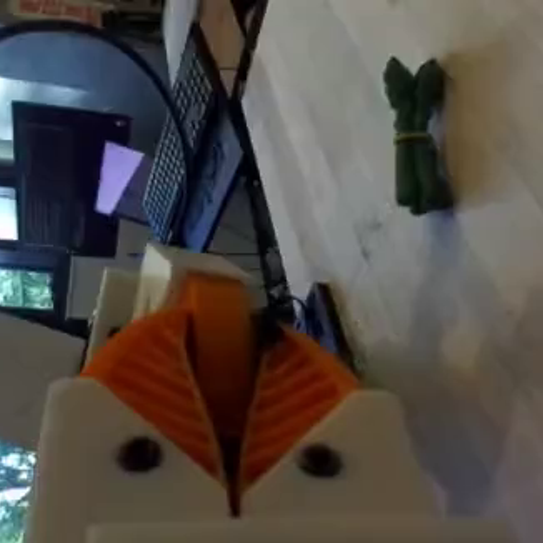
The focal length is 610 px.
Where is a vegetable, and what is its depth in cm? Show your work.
Pixel: (415, 135)
Endpoints: (414, 72), (423, 213)
Apparent size = √((423 − 414)² + (213 − 72)²) = 141 px
Physical size ≈ 8.7 cm
Distance = focal length × physical size ÷ apparent size = 610 × 8.7 ÷ 141 = 37.6 cm
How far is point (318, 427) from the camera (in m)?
0.15
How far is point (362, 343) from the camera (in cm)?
44.3
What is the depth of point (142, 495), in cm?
13.3
